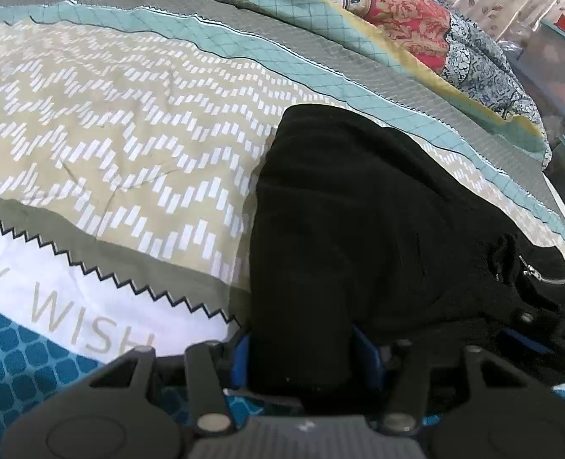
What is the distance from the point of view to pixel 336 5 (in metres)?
0.419

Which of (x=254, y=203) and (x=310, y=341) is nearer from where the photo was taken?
(x=310, y=341)

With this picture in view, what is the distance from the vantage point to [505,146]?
0.583m

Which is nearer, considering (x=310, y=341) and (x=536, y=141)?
(x=310, y=341)

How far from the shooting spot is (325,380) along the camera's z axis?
11.1 centimetres

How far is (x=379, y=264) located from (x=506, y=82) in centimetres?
82.7

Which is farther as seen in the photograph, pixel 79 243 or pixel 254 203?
pixel 254 203

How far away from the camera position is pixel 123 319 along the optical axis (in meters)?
0.122

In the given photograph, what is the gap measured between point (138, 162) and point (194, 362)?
0.439 ft

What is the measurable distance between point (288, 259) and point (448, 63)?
658 mm

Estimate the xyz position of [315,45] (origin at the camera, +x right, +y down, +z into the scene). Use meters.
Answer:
(0.045, -0.287, 0.424)

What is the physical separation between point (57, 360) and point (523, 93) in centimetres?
105.5

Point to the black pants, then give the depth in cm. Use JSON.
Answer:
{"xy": [374, 220], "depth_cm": 17.1}

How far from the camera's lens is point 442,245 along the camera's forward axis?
18.9cm

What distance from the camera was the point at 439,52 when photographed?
529 millimetres

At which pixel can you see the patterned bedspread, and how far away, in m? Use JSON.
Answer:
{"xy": [109, 144], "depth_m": 0.169}

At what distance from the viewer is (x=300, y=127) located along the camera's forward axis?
0.649ft

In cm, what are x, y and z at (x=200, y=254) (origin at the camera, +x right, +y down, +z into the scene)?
(-4.3, 1.2, 15.8)

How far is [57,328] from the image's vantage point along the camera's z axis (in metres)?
0.106
